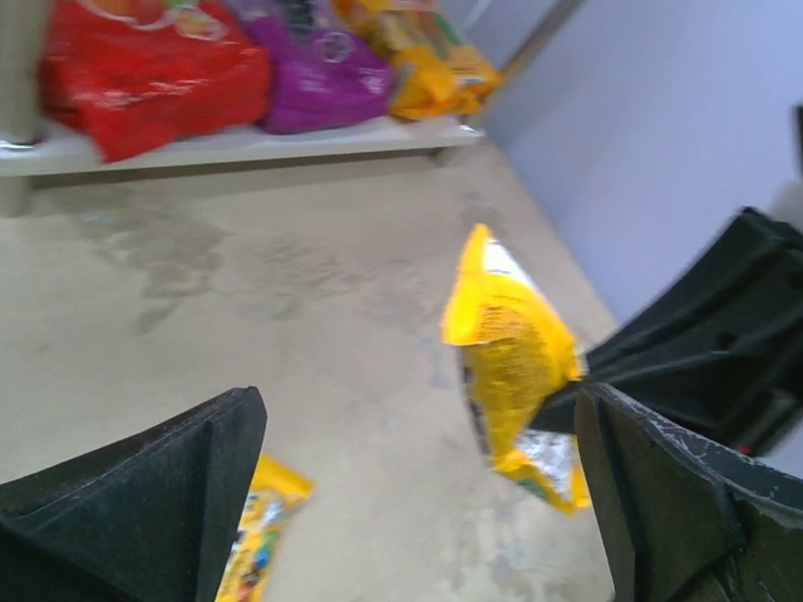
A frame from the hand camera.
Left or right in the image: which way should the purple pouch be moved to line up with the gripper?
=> right
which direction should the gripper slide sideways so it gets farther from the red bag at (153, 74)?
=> right
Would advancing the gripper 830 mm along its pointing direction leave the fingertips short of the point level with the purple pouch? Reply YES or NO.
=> NO
